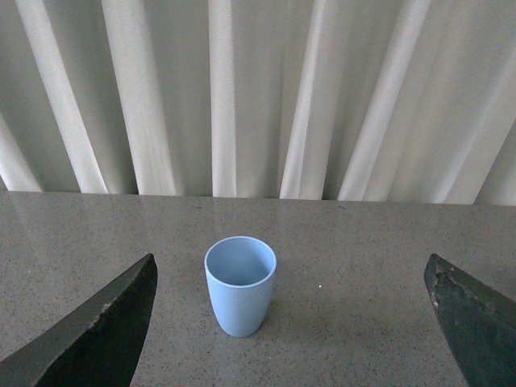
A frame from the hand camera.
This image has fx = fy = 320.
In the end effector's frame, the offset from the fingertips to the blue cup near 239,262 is 1.2 inches left, 7.8 inches down and 8.9 inches forward.
